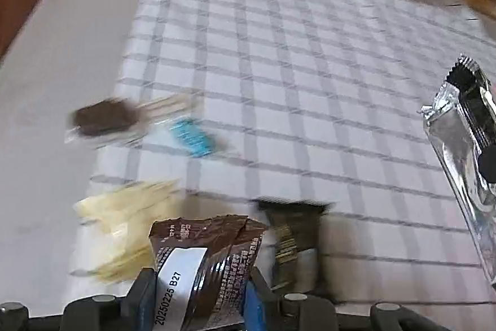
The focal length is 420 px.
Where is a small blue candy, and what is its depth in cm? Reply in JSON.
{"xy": [192, 139], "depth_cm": 34.6}
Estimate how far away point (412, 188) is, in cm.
37.3
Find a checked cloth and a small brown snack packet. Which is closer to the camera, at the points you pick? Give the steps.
Checked cloth: at (305, 55), depth ≈ 47.6 cm
Small brown snack packet: at (203, 270), depth ≈ 12.9 cm
Compare the depths: 12.9 < 47.6
Closer to the camera: small brown snack packet
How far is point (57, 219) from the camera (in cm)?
28.3
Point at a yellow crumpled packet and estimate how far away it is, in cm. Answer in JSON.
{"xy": [126, 222], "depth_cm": 26.2}
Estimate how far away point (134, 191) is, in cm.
29.4
